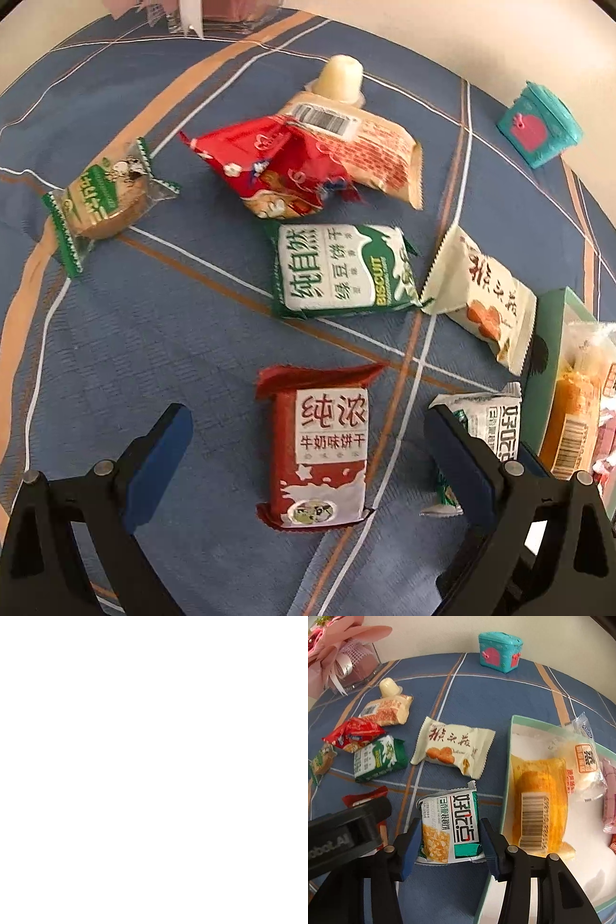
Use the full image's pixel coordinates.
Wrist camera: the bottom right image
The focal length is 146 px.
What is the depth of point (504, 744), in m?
0.165
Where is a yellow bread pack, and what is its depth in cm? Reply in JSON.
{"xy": [539, 791], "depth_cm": 9.7}
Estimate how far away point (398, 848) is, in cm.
7.9
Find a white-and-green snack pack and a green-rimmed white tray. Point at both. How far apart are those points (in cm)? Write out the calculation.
White-and-green snack pack: pixel (450, 820), depth ≈ 11.3 cm
Green-rimmed white tray: pixel (508, 763), depth ≈ 12.9 cm
Gap across the image ≈ 7.3 cm
Depth gap = 12.9 - 11.3 = 1.6 cm
Distance = √(gap across the image² + depth gap²) = √(7.3² + 1.6²) = 7.5 cm
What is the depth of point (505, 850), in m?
0.077
